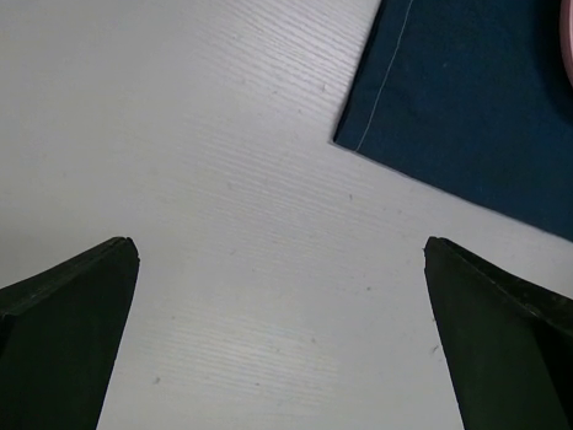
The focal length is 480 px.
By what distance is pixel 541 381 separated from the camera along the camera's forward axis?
80 millimetres

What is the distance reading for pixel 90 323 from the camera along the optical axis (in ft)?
0.39

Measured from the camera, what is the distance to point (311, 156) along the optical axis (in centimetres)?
33.4

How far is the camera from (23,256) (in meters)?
0.29

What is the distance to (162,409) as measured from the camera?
33.6 cm

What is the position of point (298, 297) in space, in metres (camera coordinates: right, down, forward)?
(0.009, 0.060, 0.352)

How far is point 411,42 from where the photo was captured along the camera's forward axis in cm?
33.8

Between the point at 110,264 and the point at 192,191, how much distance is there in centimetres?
18.5

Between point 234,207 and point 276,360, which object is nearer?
point 234,207

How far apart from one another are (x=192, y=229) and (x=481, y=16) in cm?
26.5

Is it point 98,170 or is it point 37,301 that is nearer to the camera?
point 37,301

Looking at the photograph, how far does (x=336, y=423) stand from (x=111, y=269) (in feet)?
1.01

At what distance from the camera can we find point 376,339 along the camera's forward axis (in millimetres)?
382

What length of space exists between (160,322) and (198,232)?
0.07 m

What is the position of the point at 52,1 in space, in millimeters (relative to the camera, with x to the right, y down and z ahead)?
(-132, -120, 266)

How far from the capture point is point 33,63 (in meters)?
0.27

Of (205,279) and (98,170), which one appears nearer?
(98,170)
